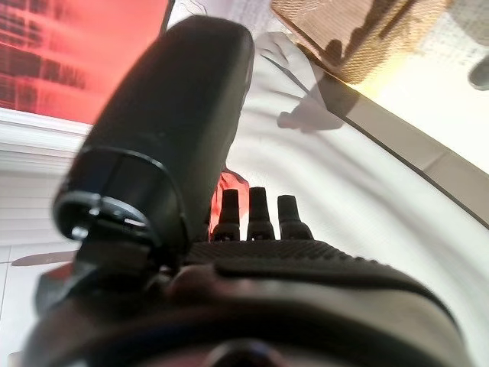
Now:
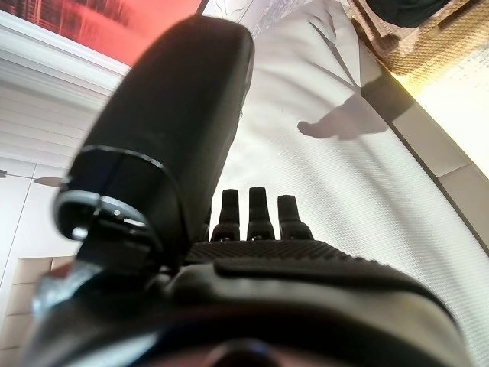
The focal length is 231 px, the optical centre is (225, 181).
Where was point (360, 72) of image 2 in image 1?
[319, 90]
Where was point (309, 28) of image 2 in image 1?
[264, 61]
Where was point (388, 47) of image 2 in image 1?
[339, 63]
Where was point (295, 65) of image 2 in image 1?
[259, 96]
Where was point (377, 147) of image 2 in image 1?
[360, 158]
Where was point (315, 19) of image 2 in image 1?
[266, 51]
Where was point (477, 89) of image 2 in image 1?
[426, 82]
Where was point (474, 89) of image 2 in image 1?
[424, 82]
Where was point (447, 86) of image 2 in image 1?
[398, 84]
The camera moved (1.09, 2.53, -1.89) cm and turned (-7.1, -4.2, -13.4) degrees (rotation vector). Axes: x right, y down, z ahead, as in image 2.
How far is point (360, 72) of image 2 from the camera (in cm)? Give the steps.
In image 1: (319, 90)
Lens distortion: small
With the camera's turn undone = (319, 90) rotated by (7.1, 4.2, 13.4) degrees = (369, 80)
Shift in x = 369 - 360 = 9 px, too small to triangulate
Depth ≈ 49.8 cm
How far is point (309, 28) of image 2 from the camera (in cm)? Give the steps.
In image 1: (264, 61)
Lens distortion: small
With the camera's turn undone = (264, 61) rotated by (7.1, 4.2, 13.4) degrees = (318, 35)
Shift in x = 318 - 309 = 9 px, too small to triangulate
Depth ≈ 53.3 cm
